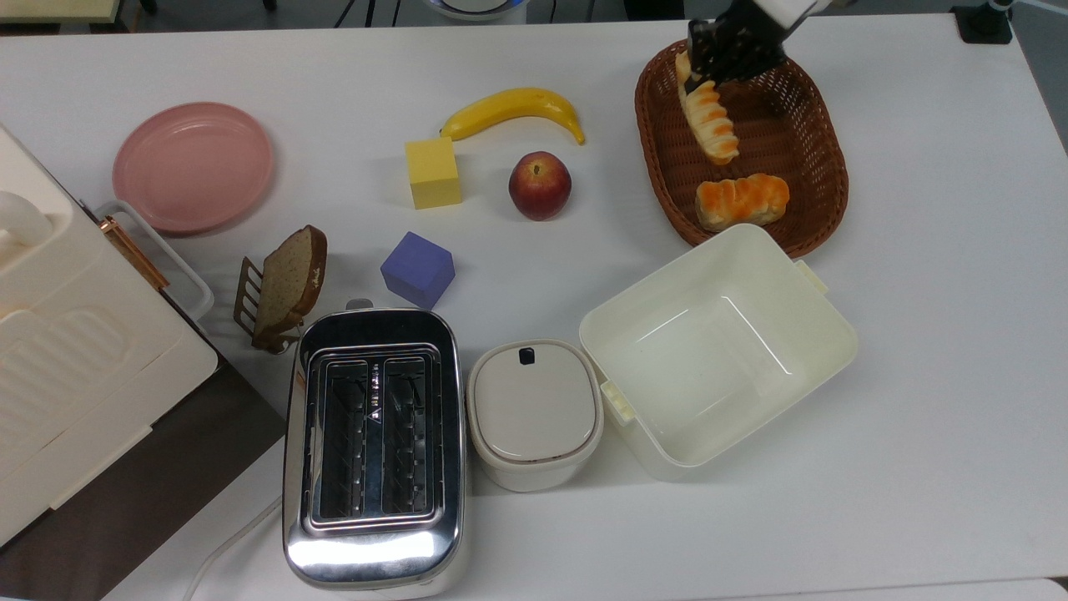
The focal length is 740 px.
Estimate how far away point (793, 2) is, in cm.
71.2
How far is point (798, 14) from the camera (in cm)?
71.4
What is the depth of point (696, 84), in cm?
90.7
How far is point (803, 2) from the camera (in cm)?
71.5
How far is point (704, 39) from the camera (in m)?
0.83
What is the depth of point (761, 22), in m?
0.79
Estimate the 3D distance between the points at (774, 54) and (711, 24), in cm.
9.9
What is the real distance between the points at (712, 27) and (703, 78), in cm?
7.7
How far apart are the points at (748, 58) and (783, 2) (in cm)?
14.6
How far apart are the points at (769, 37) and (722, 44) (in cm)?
5.7
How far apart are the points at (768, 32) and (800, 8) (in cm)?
8.3
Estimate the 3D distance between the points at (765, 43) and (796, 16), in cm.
13.4
